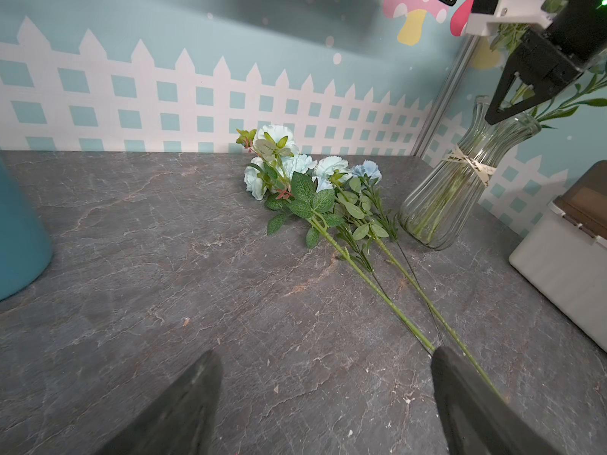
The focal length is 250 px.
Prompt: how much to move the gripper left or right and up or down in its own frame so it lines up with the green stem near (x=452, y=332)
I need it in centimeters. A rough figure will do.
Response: Right by 17 cm / down by 19 cm.

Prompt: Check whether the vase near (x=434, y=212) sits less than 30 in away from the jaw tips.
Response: Yes.

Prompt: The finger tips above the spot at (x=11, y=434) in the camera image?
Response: Yes.

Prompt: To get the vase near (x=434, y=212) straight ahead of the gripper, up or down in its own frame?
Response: Down.

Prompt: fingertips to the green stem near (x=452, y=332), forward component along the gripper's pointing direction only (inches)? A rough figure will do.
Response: 7 in.

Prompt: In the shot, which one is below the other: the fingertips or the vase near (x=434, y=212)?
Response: The fingertips.

